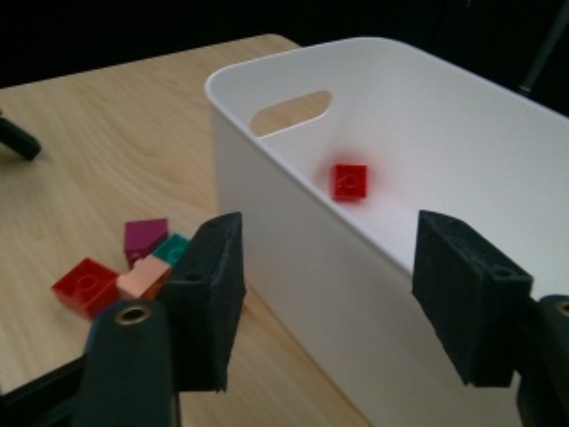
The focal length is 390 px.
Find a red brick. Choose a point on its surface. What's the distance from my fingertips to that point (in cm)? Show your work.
Where the fingertips would meet: at (328, 236), depth ≈ 11.2 cm
Red brick: at (351, 180), depth ≈ 37.1 cm
Forward = object depth - fingertip depth = 37.1 - 11.2 = 25.9 cm
Right of the fingertips ≈ 4.2 cm
Down from the fingertips ≈ -3.8 cm
Distance = √(forward² + right² + down²) = √(25.9² + 4.2² + (-3.8)²) = 26.5 cm
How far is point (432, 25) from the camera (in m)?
1.443
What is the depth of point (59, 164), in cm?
38.1
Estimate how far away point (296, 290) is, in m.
0.229
